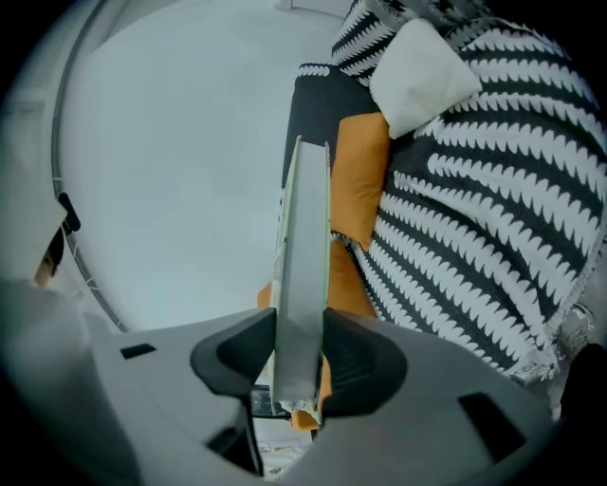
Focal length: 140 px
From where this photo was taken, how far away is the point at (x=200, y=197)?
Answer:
Around 21.2 in.
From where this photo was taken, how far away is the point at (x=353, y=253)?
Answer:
Around 19.9 in.
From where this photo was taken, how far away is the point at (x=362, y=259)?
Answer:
Around 17.4 in.
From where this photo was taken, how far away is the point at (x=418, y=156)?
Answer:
Around 8.8 in.
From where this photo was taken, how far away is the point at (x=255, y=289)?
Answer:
Around 30.4 in.
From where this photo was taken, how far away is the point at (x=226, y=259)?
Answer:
Around 26.6 in.
